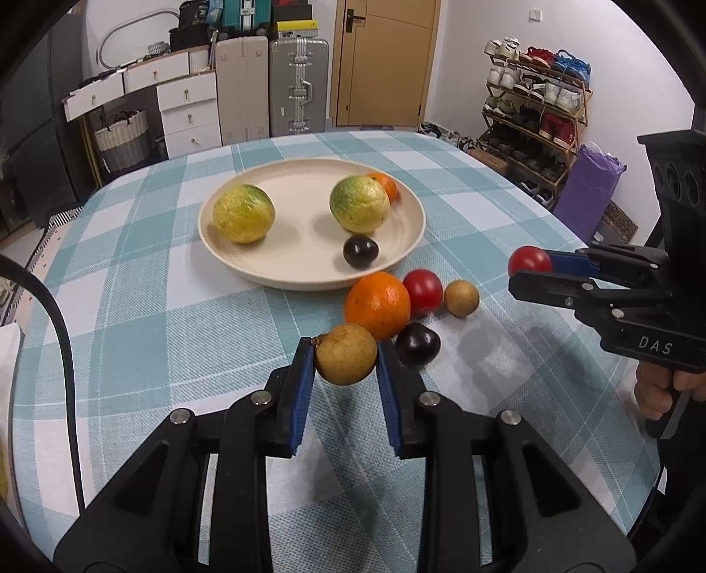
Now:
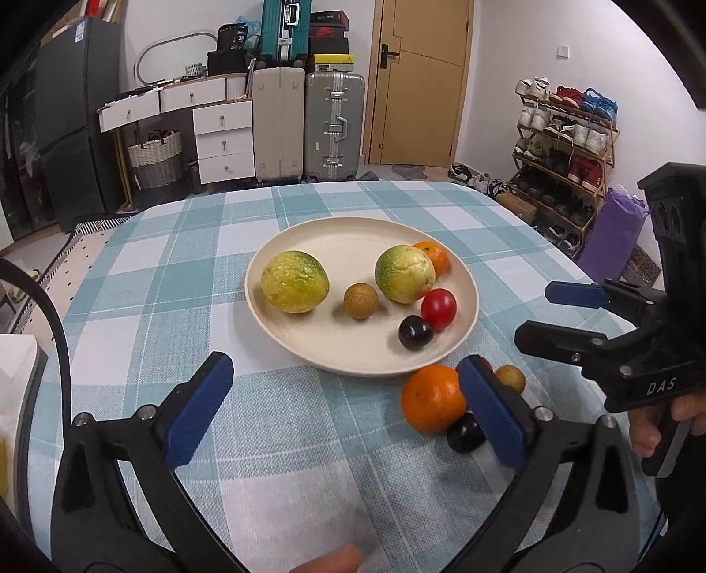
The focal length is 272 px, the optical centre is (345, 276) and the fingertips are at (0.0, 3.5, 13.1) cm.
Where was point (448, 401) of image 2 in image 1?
[389, 306]
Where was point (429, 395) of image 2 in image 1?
[368, 300]
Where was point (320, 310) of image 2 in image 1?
[270, 239]
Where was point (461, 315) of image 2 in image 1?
[405, 233]
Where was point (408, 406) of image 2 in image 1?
[349, 312]
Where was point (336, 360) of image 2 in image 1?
[281, 276]
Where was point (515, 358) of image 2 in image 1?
[469, 278]
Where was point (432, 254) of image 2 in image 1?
[380, 183]
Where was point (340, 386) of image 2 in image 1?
[287, 304]
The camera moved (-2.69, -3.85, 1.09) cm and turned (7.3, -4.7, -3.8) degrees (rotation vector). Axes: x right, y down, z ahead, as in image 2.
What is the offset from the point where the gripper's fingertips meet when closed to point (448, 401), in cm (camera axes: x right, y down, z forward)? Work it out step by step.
Same point in image 1: (389, 306)
Lens distortion: too large to triangulate
Depth ~ 15.0 cm
Right of the camera ~ 6.5 cm
Down from the camera ~ 8.0 cm
From the fingertips = (right, down, depth) - fingertips = (6.5, 8.0, 15.0) - (0.0, 3.5, 13.1) = (6.5, 4.5, 1.9) cm
Between the fingers? no
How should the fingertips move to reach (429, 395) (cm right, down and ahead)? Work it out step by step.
Same point in image 1: (368, 300)
Lens distortion: too large to triangulate
Depth ~ 15.6 cm
Right of the camera ~ 5.3 cm
Down from the camera ~ 7.6 cm
From the fingertips = (right, down, depth) - fingertips = (5.3, 7.6, 15.6) - (0.0, 3.5, 13.1) = (5.3, 4.1, 2.5) cm
Between the fingers? no
